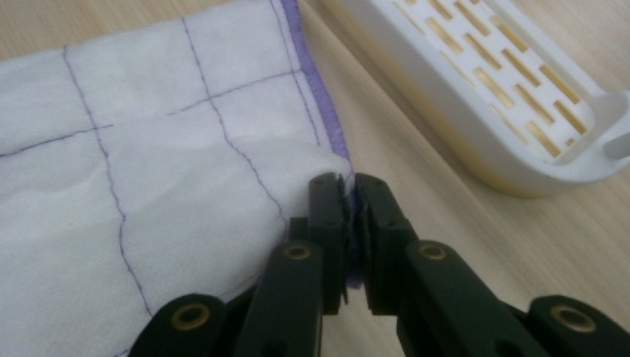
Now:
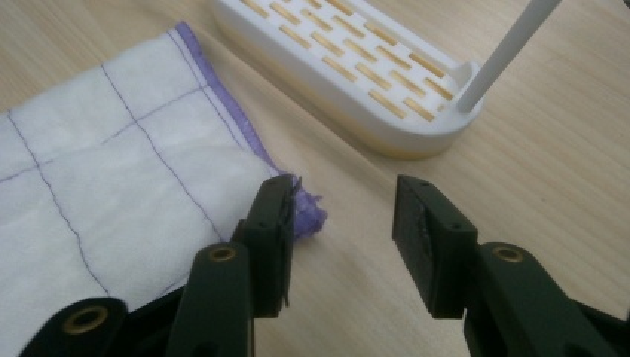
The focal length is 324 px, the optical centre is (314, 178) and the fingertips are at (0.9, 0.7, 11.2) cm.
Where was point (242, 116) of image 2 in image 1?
[335, 121]
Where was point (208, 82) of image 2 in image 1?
[302, 67]
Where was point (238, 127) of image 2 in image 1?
[327, 133]
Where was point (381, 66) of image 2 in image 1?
[504, 75]
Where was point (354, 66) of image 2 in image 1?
[472, 69]
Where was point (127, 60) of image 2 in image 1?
[213, 19]
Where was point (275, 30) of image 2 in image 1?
[389, 5]
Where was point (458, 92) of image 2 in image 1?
[602, 129]
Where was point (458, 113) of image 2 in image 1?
[603, 158]
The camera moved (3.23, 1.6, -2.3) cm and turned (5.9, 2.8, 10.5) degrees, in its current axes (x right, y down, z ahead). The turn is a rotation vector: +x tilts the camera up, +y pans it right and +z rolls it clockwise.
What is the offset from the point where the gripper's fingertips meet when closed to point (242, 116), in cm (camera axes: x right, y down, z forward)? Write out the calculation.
In image 1: (335, 121)
Lens distortion: small
With the camera's turn undone = (335, 121) rotated by (-5.9, -2.8, -10.5) degrees = (311, 153)
Shift in x = 311 - 242 = 69 px
Pixels from centre = 311 - 314 = -3 px
Depth = (focal length * move right - pixels from centre * move ahead) / shift = (324 * 3.23 - (-3) * (-2.3)) / 69 = (1046.52 - 6.9) / 69 = 1039.62 / 69 = 15.1 cm
Right of the camera = (x - centre x) * depth / focal length = (242 - 314) * 15.1 / 324 = -3.4 cm
Down from the camera = (y - centre y) * depth / focal length = (116 - 178) * 15.1 / 324 = -2.9 cm
From the fingertips = (right, down, depth) - fingertips = (-3.4, -2.9, 15.1) - (0.9, 0.7, 11.2) = (-4.3, -3.6, 3.9) cm
Would the fingertips close on that exact spot? no
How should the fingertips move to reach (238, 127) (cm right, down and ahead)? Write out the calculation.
In image 1: (327, 133)
Lens distortion: small
With the camera's turn undone = (327, 133) rotated by (-5.9, -2.8, -10.5) degrees = (306, 166)
Shift in x = 306 - 238 = 68 px
Pixels from centre = 306 - 314 = -8 px
Depth = (focal length * move right - pixels from centre * move ahead) / shift = (324 * 3.23 - (-8) * (-2.3)) / 68 = (1046.52 - 18.4) / 68 = 1028.12 / 68 = 15.1 cm
Right of the camera = (x - centre x) * depth / focal length = (238 - 314) * 15.1 / 324 = -3.5 cm
Down from the camera = (y - centre y) * depth / focal length = (127 - 178) * 15.1 / 324 = -2.4 cm
From the fingertips = (right, down, depth) - fingertips = (-3.5, -2.4, 15.1) - (0.9, 0.7, 11.2) = (-4.4, -3.1, 3.9) cm
Would the fingertips close on that exact spot? no
